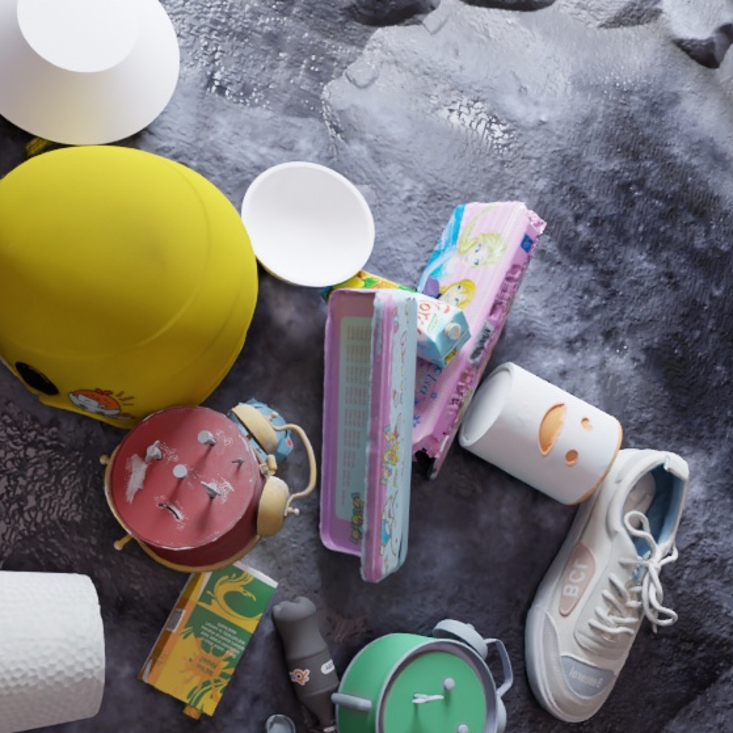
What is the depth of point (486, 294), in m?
0.96
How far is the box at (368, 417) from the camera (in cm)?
91.2
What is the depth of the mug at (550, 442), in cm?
99.6
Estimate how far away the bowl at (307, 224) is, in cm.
97.9
